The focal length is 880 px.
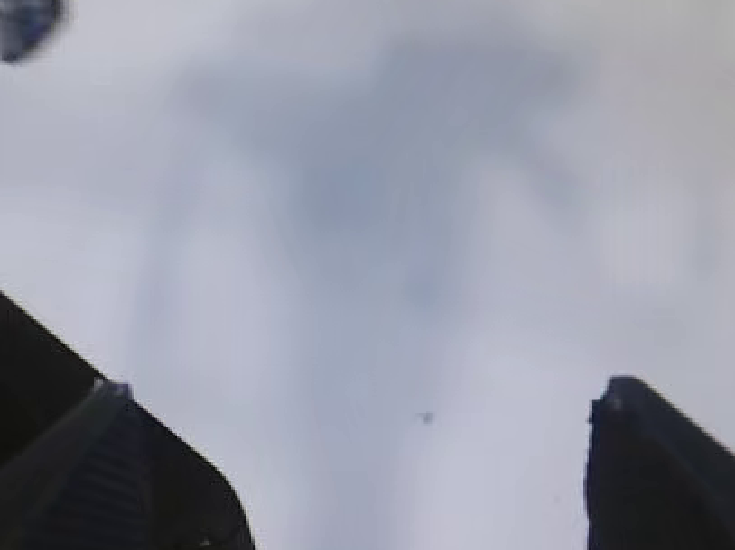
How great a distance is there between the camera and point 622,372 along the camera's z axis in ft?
1.279

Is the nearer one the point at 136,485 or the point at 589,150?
the point at 136,485

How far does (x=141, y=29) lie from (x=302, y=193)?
106 millimetres

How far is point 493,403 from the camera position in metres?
0.389

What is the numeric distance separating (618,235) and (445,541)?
15.3 cm

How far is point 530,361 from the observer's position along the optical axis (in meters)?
0.390

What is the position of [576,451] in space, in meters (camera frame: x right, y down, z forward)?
(0.090, 0.076, 0.388)

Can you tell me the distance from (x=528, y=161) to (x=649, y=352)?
0.099 meters

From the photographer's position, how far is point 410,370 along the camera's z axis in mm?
390

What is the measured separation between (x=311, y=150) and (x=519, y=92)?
9.8 centimetres

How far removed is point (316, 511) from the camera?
387 mm

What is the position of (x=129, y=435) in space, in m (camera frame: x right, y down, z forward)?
(-0.029, 0.020, 0.110)

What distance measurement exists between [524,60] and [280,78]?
0.366 ft

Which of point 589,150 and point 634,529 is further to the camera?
point 589,150

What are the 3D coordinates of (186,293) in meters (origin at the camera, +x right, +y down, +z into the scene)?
(-0.080, 0.008, 0.393)

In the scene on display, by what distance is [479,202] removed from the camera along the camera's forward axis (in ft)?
1.295

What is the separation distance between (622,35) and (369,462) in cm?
22.3

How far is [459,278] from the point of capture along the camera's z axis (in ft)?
1.288

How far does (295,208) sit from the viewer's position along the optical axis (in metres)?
0.395

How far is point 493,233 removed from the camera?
39.4 centimetres
